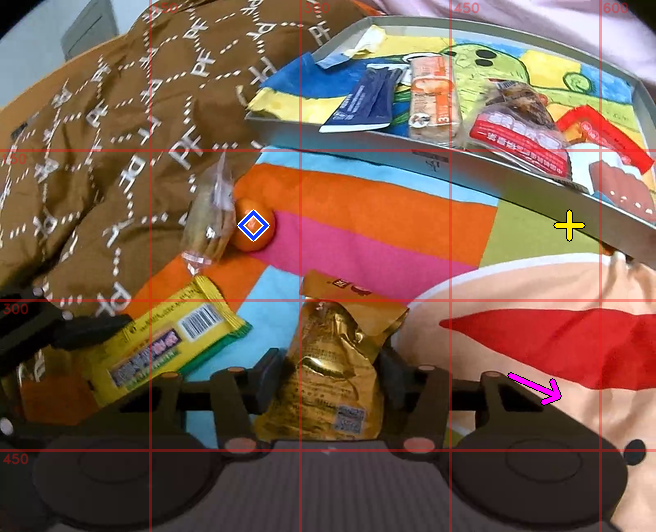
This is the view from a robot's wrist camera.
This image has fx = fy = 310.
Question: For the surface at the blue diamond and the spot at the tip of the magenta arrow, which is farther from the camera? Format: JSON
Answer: {"answer": "surface at the blue diamond"}

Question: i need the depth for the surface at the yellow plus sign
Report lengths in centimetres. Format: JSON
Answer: {"answer_cm": 14.4}

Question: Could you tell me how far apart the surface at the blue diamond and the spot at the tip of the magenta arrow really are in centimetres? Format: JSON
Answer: {"answer_cm": 21.5}

